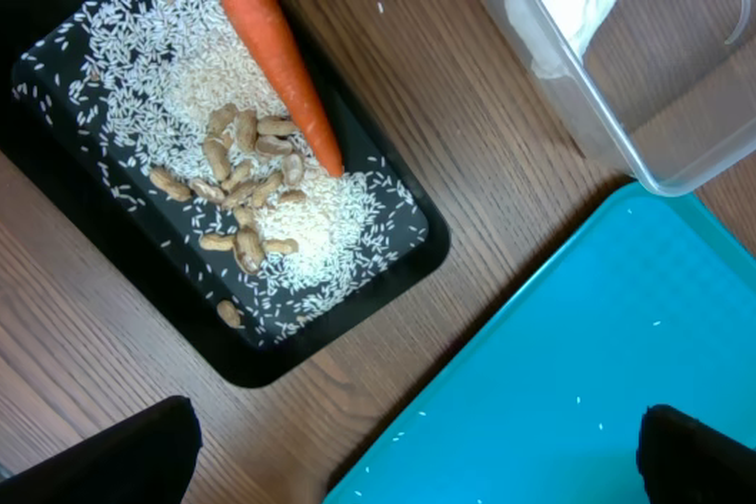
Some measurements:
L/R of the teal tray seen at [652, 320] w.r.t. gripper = Right.
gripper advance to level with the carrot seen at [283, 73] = 23.4 centimetres.
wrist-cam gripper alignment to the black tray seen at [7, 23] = 24.4 centimetres left; 7.7 centimetres up.
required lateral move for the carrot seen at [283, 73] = Left.
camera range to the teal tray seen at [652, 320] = 38.1 centimetres.
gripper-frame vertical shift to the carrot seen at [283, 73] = 4.9 centimetres up.
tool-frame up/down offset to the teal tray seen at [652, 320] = 14.2 centimetres down.
